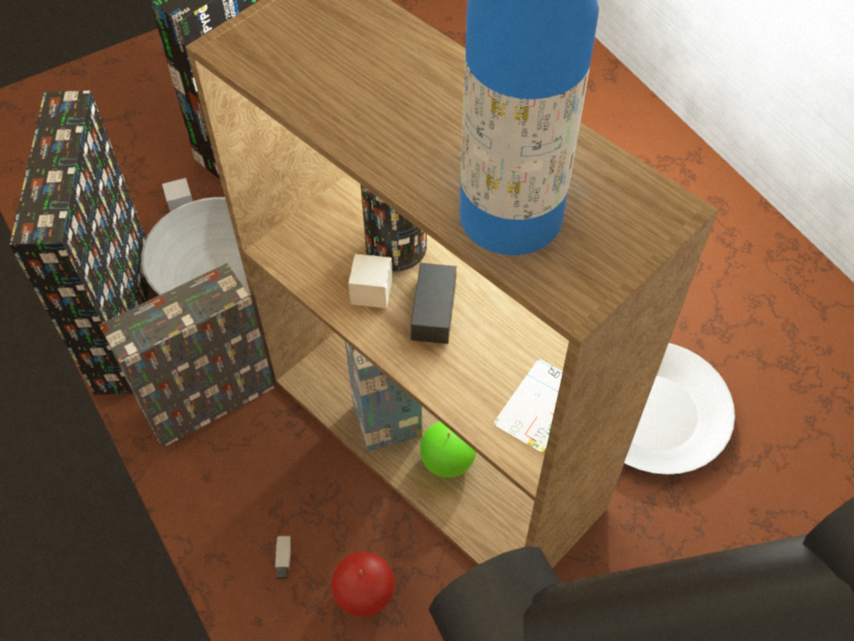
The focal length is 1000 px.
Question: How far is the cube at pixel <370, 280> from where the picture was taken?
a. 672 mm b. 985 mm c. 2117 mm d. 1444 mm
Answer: b

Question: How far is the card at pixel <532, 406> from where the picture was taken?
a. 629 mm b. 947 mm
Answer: b

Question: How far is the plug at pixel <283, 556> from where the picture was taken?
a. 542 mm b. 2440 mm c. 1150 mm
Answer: c

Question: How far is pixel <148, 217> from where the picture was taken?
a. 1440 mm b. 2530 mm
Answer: a

